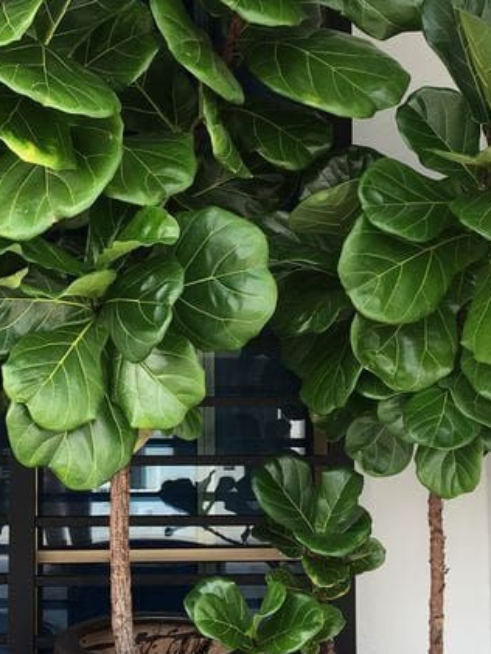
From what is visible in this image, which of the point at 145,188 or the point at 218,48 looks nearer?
the point at 145,188

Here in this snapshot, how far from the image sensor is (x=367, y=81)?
2.30m

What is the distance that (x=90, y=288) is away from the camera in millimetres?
2214

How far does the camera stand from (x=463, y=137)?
242 centimetres

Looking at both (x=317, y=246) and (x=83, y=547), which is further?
(x=83, y=547)

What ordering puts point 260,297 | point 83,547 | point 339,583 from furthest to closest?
point 83,547, point 339,583, point 260,297

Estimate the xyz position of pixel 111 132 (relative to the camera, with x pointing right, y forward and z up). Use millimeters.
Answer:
(-213, 2153, 309)

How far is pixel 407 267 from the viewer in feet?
7.51

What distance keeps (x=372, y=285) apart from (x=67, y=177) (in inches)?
20.8

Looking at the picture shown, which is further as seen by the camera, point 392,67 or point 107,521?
point 107,521

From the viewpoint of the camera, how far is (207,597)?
2409mm

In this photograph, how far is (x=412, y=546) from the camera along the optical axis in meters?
3.15

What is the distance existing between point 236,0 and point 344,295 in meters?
0.60

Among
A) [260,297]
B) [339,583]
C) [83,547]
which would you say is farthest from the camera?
[83,547]

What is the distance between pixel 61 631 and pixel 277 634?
0.67 meters

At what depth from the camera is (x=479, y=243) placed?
7.74ft

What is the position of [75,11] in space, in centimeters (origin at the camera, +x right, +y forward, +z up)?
(-28, 225, 53)

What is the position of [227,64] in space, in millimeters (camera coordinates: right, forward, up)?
(-32, 2485, 481)

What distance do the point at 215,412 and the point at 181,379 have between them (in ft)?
2.94

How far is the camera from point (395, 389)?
7.69 ft

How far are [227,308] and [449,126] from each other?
1.76 ft

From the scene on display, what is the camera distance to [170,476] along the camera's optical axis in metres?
3.07

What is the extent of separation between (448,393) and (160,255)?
1.83 feet
